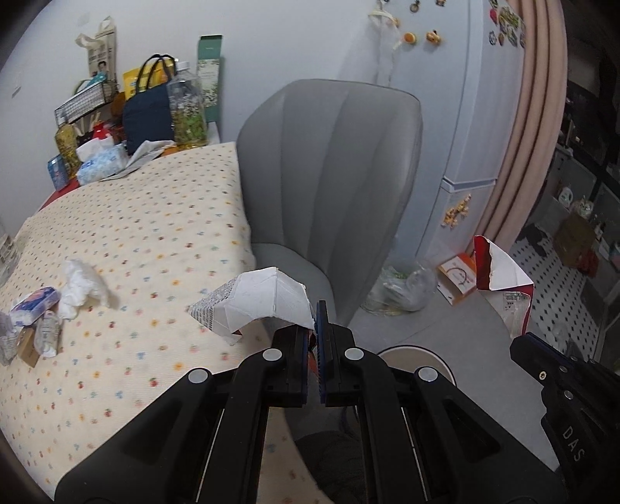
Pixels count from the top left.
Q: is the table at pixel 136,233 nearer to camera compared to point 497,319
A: Yep
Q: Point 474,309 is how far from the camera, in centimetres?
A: Approximately 100.6cm
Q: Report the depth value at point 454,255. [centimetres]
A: Approximately 114.8cm
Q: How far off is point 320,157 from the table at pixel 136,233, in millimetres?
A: Approximately 416mm
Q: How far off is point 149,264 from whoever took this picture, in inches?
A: Approximately 8.6in
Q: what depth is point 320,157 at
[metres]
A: Approximately 0.525m
